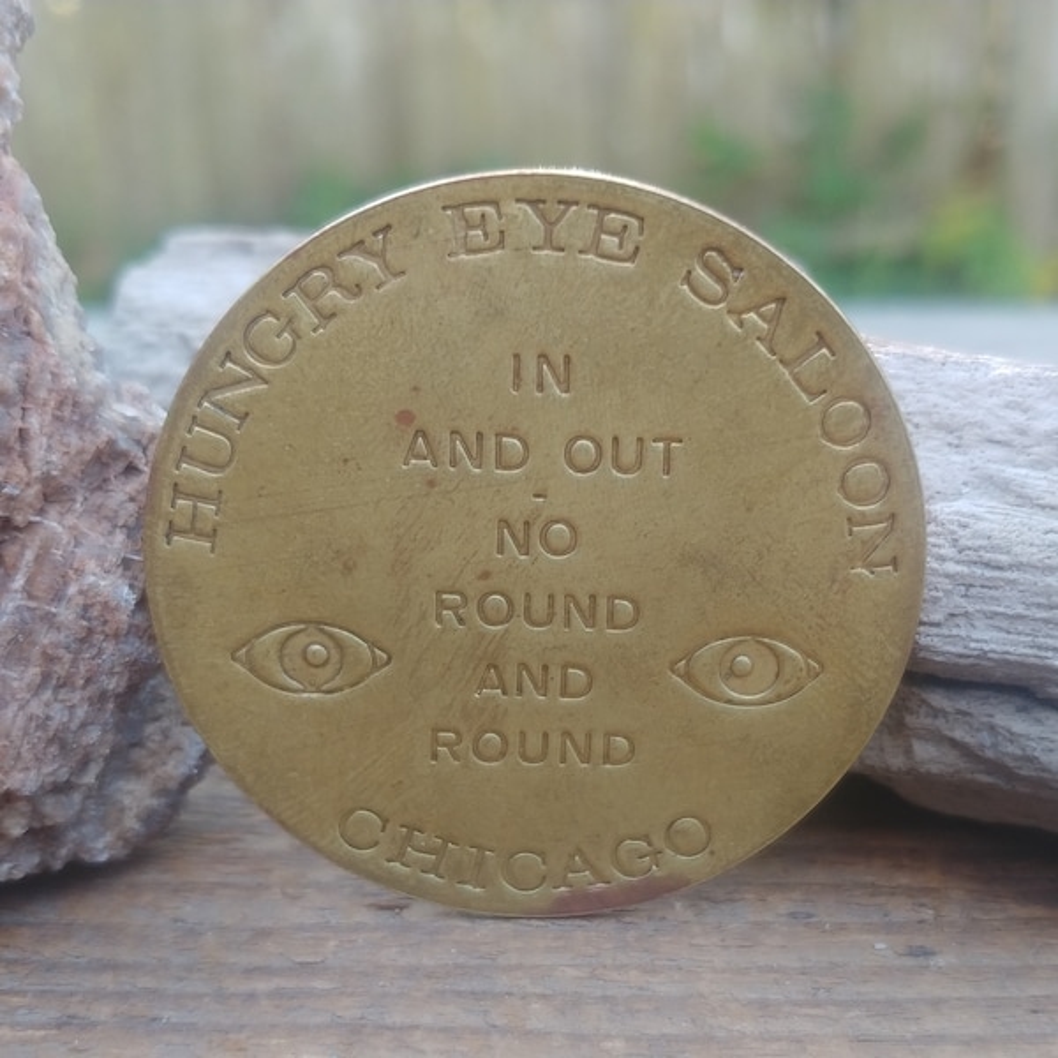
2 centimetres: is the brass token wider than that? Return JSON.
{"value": true}
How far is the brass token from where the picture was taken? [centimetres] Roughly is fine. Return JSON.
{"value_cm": 10}
